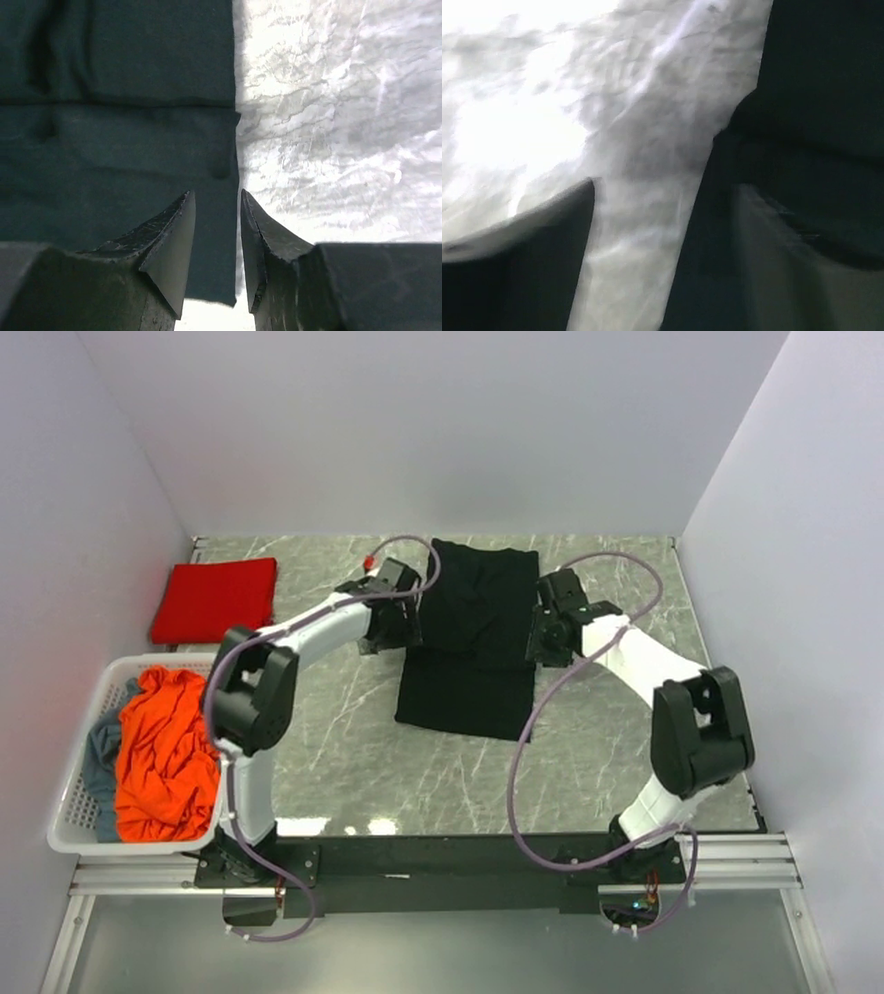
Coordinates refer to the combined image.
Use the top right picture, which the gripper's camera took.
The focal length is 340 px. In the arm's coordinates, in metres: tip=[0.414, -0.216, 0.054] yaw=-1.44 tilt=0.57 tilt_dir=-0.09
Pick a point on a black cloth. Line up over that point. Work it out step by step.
Black cloth: pixel (853, 53)
Going straight down, the gripper lands at: (660, 163)
Offset right in the image ≈ 0.091 m
Offset up in the image ≈ 0.058 m
Image right, in the arm's axes = (cos(yaw), sin(yaw)) = (cos(-1.44), sin(-1.44)) = (0.130, -0.991)
Image up, in the arm's axes = (-sin(yaw), cos(yaw)) = (0.991, 0.130)
Move = offset right * image right + offset up * image up = 0.091 * (0.130, -0.991) + 0.058 * (0.991, 0.130) = (0.069, -0.083) m
New position = tip + move = (0.414, -0.216) + (0.069, -0.083) = (0.483, -0.299) m
Distance to move = sqrt(0.069^2 + (-0.083)^2) = 0.108 m
Lined up before moving (within 0.02 m)? 0.108 >= 0.02, so no
